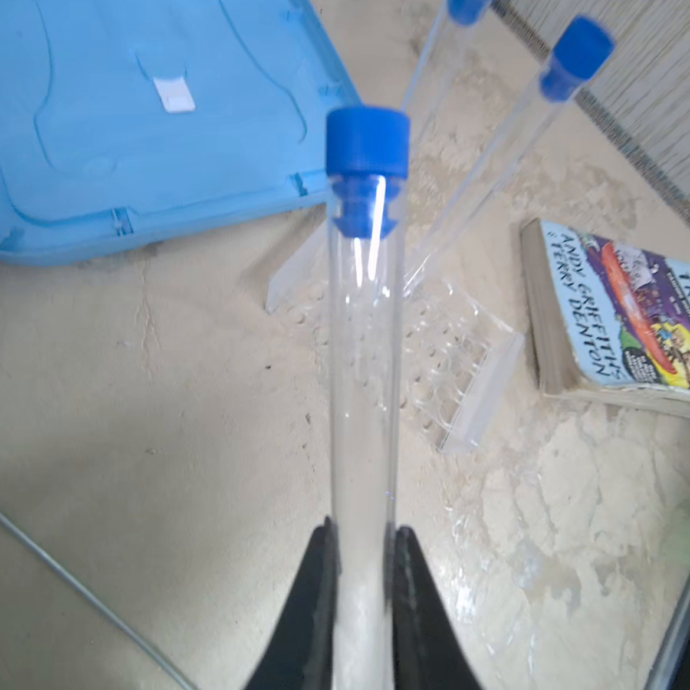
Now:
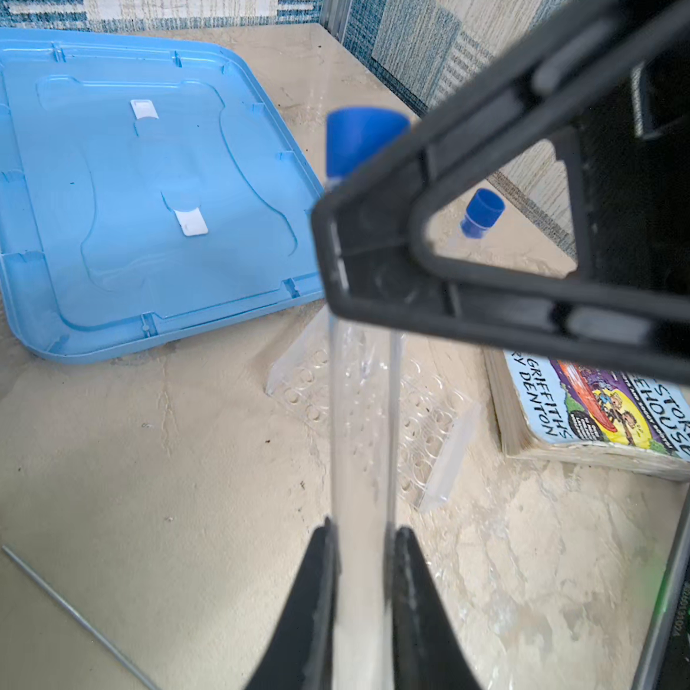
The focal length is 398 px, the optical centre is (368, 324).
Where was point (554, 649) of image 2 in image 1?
[582, 603]
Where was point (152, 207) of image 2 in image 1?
[124, 71]
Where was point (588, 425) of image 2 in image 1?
[644, 365]
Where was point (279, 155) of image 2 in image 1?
[285, 15]
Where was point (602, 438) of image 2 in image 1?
[660, 380]
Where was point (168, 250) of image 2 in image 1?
[146, 128]
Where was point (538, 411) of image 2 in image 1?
[588, 347]
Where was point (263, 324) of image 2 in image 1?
[263, 227]
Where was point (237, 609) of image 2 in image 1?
[231, 553]
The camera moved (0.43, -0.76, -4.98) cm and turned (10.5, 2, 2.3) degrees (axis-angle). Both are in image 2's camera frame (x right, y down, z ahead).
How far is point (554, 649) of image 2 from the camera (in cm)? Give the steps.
In image 1: (582, 603)
Lens distortion: small, but non-square pixels can throw off triangulation
Estimated depth: about 25.1 cm
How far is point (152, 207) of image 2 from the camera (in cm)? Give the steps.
In image 1: (124, 71)
Lens distortion: small, but non-square pixels can throw off triangulation
Estimated depth: about 31.9 cm
